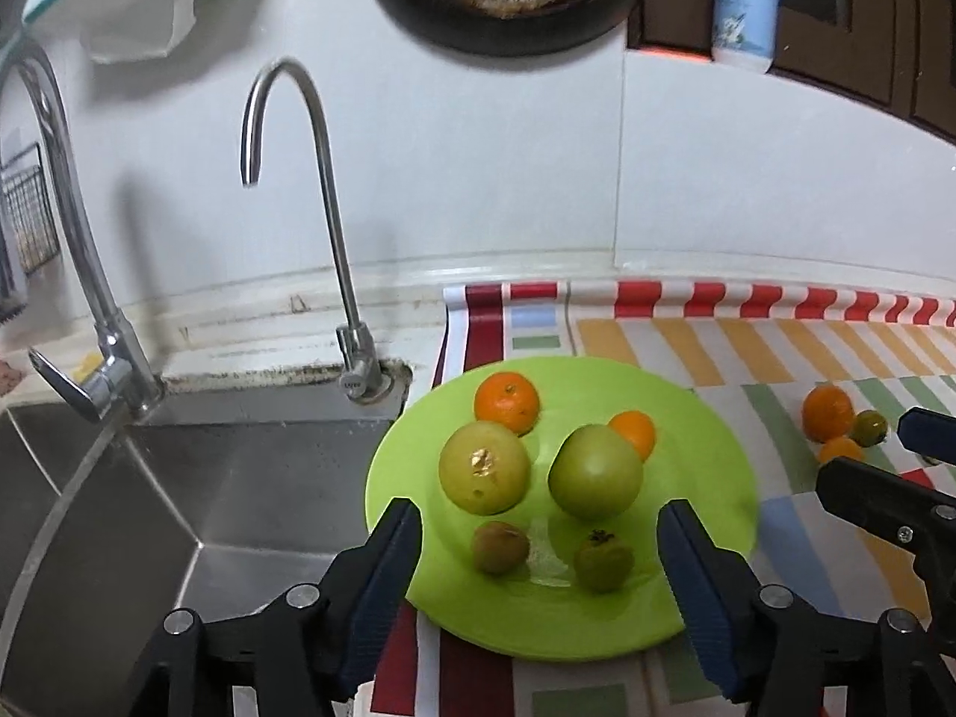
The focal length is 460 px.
The small brown round fruit seen at (500, 547) has a width of 2.7 cm.
From the image, the width of the green fruit seen at (596, 476) is estimated at 4.4 cm.
The real-world distance between the green plate seen at (534, 612) and the small brown round fruit seen at (500, 547) is approximately 3.4 cm.
The estimated depth of the green fruit seen at (596, 476) from the camera is 21.2 cm.
